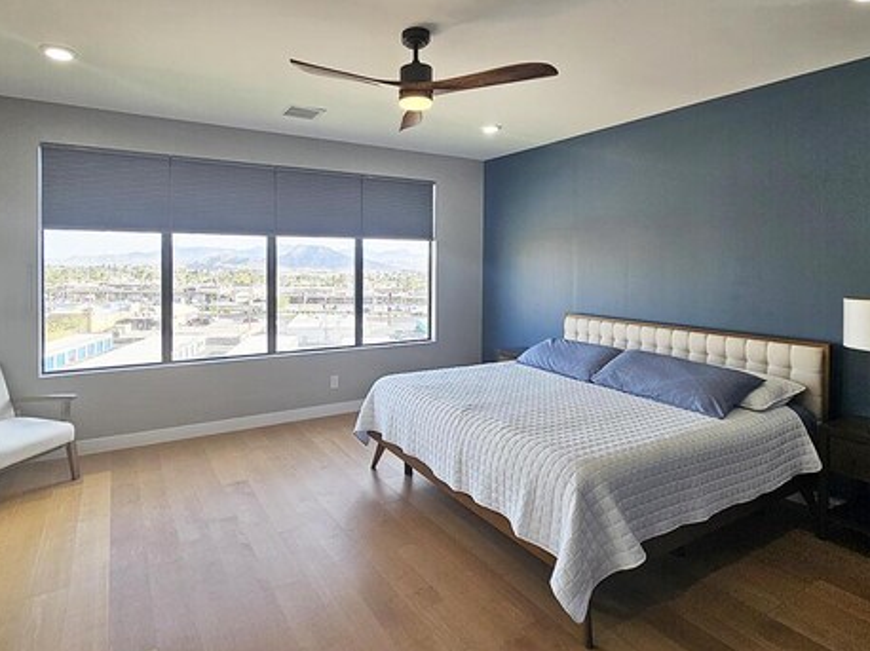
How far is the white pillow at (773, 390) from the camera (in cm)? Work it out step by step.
Endpoints: (740, 406), (805, 387)
Actual size ≈ 39.3 cm
Apparent size = √((805 − 740)² + (406 − 387)²) = 68 px
Focal length ≈ 500 px
Distance = focal length × actual size ÷ apparent size = 500 × 39.3 ÷ 68 = 289.0 cm
